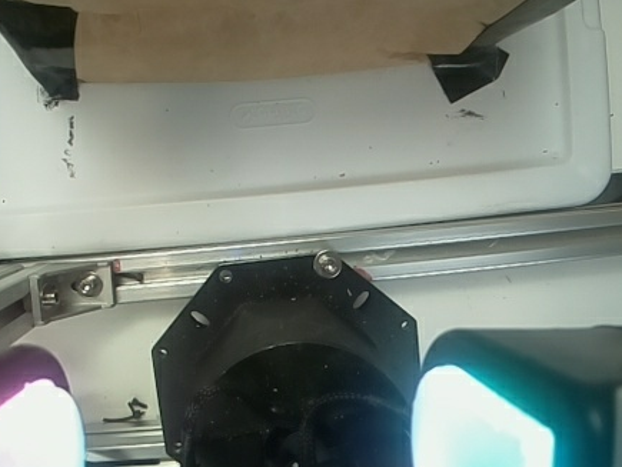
camera to pixel x=595, y=40 longer than camera to pixel x=19, y=249? -> Yep.
Please determine how far apart pixel x=122, y=137 and pixel x=595, y=40 are. Tell me briefly. -> My estimate is 30.1 centimeters.
Can you tell how far pixel x=465, y=204 is from the camera? Tell me briefly. -> Estimated at 29.9 centimeters.
